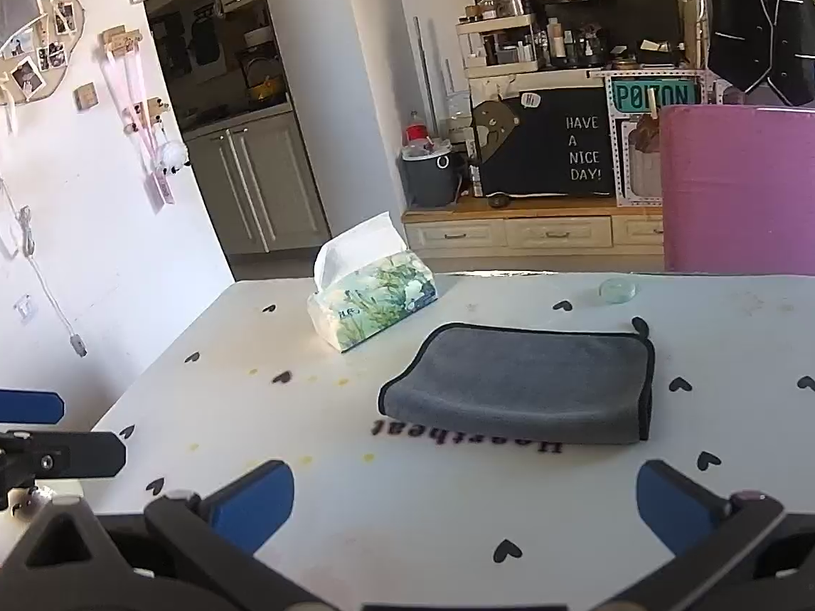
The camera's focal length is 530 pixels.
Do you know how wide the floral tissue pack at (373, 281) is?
About 0.17 m
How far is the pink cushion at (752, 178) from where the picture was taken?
About 1.66 m
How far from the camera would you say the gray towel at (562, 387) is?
About 0.57 m
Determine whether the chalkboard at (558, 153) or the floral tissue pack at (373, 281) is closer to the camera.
The floral tissue pack
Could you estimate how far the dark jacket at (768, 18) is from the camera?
About 1.42 m
